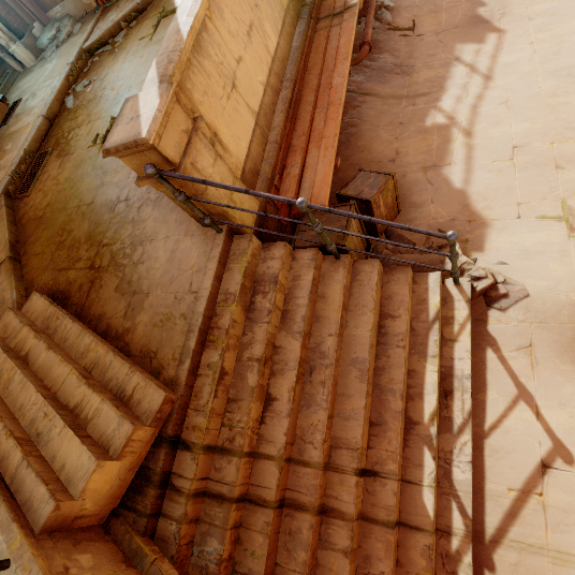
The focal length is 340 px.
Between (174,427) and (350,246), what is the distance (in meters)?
2.66

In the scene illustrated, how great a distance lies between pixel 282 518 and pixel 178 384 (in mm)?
1469

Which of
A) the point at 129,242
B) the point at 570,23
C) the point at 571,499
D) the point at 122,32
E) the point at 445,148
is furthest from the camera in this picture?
the point at 122,32

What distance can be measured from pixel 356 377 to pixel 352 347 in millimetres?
304

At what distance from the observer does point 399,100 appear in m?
6.37

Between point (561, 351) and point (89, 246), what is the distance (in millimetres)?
5695

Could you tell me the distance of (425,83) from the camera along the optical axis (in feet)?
21.3

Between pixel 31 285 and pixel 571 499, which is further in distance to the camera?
pixel 31 285

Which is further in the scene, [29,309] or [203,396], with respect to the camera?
[29,309]

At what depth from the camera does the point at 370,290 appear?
355 centimetres

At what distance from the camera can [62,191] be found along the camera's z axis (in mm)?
5863

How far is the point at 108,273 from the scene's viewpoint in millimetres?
4319

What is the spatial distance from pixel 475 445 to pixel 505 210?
295cm

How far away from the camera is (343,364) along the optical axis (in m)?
3.35

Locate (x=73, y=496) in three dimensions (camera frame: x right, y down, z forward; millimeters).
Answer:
(-1580, 1554, 2570)

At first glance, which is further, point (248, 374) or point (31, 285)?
point (31, 285)

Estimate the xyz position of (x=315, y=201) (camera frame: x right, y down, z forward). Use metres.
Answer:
(0.34, -0.98, 3.98)

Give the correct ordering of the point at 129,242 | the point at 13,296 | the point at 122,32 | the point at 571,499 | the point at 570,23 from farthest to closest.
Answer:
the point at 122,32
the point at 570,23
the point at 13,296
the point at 129,242
the point at 571,499

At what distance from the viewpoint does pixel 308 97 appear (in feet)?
15.9

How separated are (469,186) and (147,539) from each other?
533 centimetres

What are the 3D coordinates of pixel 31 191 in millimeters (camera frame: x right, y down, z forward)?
(-4512, -1681, 6436)

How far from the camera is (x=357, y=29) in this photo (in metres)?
7.59

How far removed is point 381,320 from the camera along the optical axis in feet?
11.7
